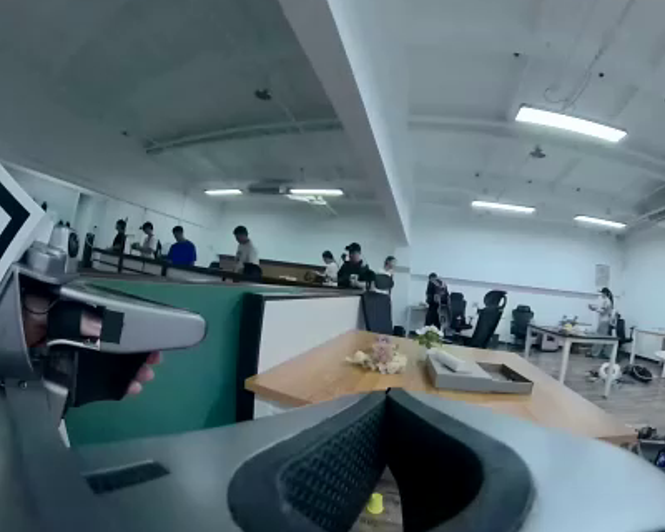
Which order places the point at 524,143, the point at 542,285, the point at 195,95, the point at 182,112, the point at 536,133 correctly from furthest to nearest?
1. the point at 542,285
2. the point at 182,112
3. the point at 195,95
4. the point at 524,143
5. the point at 536,133

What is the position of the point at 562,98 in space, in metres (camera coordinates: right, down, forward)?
(2.656, -2.095, 1.905)

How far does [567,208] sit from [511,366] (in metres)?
5.474

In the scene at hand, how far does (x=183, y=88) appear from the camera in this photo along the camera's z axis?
128.33 inches

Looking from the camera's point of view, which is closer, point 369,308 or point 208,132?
point 369,308

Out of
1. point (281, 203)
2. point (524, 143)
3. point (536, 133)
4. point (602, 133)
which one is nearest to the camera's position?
point (602, 133)

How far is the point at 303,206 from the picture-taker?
6428 mm

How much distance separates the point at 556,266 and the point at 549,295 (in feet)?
2.272

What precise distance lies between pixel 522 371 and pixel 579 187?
4995 mm

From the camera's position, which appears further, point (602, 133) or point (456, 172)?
point (456, 172)

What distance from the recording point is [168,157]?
5719mm

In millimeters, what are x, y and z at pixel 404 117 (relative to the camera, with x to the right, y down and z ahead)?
(879, -1973, 2934)

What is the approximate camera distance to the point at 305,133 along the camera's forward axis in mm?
3952

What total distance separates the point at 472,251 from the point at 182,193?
7.366 meters

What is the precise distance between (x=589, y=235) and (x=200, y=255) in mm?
9988

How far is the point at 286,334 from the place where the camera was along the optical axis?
2.625 ft

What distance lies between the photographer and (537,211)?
446.4 cm

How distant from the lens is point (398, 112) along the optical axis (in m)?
2.499

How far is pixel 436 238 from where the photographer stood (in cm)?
545.0

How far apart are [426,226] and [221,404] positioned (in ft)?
18.636

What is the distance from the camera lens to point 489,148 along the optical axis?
332.1 centimetres

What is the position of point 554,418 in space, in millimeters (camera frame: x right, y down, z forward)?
(549, 404, 429)

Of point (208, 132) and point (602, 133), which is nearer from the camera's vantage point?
point (602, 133)
